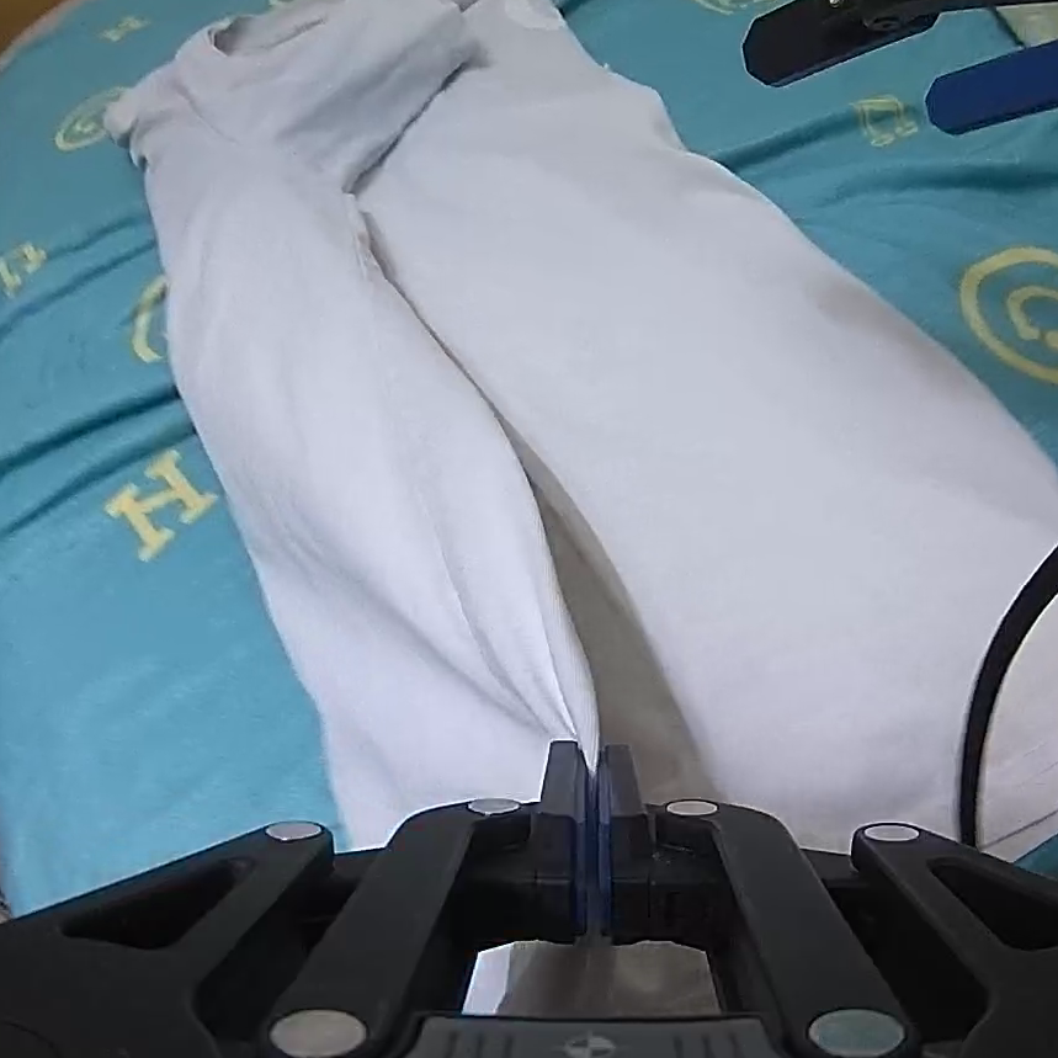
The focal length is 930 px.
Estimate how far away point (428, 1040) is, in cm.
6.0
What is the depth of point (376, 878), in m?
0.086
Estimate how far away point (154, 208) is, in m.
0.433
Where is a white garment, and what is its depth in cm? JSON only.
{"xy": [812, 514], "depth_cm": 28.5}
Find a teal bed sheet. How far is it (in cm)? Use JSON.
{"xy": [148, 724], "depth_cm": 31.2}
